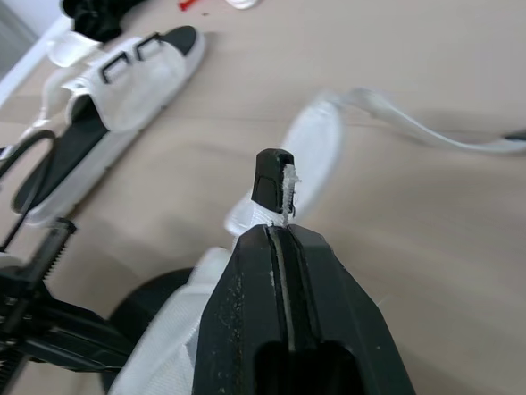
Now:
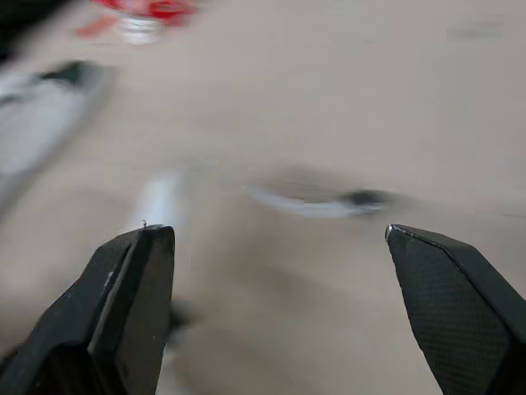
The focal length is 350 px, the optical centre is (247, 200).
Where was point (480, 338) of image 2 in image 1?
on the gripper
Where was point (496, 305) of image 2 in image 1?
on the gripper
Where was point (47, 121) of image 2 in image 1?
[157, 79]
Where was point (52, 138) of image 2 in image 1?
[160, 96]
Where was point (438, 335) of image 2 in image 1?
on the gripper
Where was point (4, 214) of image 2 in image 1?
[116, 168]
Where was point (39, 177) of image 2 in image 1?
[147, 135]
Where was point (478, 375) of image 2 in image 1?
on the gripper
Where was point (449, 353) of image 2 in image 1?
on the gripper
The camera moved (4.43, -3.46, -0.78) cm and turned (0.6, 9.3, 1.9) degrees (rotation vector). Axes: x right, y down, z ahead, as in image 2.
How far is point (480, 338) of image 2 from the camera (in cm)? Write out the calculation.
Match in image 1: it moves with the camera, so can't triangulate
Estimated depth: about 6.3 cm
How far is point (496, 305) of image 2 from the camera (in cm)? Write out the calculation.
Match in image 1: it moves with the camera, so can't triangulate
Estimated depth: about 6.1 cm
